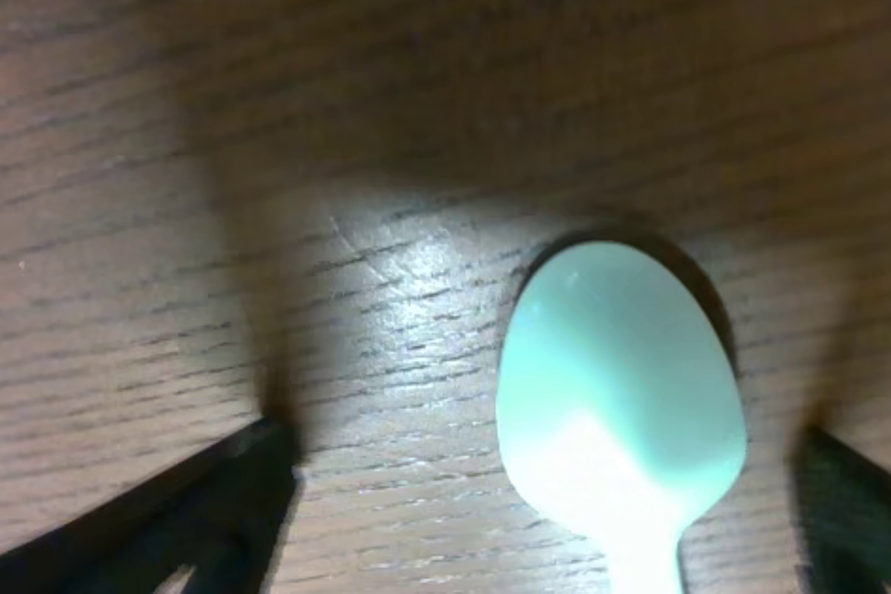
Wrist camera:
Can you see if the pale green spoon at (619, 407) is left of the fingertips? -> no
